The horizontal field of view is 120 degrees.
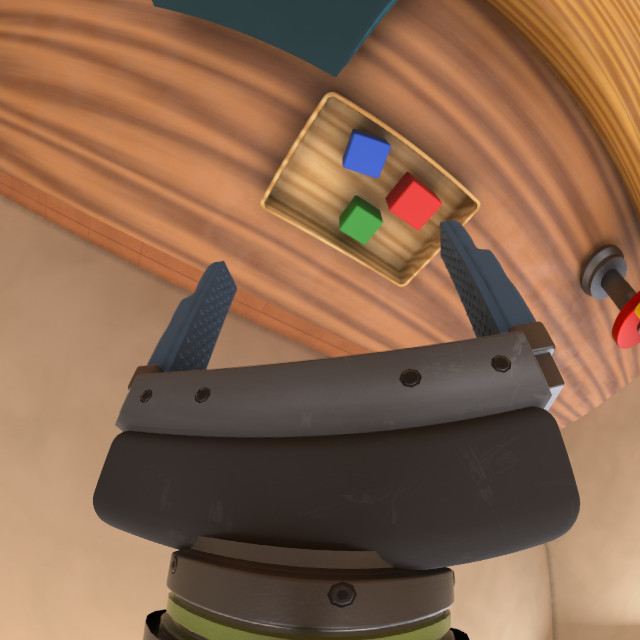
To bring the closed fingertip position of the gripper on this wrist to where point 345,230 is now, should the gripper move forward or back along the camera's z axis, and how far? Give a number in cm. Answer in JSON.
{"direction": "forward", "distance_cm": 13.7}

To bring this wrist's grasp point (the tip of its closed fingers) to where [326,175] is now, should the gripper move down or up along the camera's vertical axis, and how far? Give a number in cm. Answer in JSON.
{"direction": "up", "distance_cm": 11.1}

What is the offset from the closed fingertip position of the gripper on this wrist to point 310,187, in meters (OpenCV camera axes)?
(-0.015, -0.102, 0.140)

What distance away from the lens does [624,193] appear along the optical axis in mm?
233

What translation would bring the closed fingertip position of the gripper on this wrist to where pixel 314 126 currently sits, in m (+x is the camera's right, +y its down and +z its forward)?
(-0.010, -0.148, 0.096)

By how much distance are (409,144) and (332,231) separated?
0.127m

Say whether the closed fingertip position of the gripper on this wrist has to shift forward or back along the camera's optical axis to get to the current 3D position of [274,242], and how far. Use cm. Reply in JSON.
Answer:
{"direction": "forward", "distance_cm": 19.1}

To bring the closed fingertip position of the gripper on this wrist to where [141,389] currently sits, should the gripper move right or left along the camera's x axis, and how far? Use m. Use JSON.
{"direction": "left", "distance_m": 0.058}

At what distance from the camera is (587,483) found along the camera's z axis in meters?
1.498

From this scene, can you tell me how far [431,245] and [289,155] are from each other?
0.572 ft

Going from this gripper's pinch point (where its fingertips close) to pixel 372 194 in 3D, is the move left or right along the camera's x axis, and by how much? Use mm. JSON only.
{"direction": "right", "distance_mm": 48}

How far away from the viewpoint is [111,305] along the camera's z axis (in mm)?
1075

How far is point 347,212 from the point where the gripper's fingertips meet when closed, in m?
0.156

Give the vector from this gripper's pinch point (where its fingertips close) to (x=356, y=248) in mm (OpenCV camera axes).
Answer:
(35, -45, 175)

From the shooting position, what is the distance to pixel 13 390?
641mm

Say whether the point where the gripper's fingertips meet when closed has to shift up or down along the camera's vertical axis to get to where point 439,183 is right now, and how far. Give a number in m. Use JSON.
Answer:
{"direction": "up", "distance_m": 0.107}

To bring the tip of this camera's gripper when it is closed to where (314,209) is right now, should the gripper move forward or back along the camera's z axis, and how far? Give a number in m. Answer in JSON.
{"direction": "forward", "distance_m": 0.156}

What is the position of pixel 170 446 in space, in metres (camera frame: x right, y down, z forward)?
(-0.035, 0.030, 0.062)

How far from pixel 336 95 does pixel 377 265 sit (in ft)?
0.599

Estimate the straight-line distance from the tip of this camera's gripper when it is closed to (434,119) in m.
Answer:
0.206
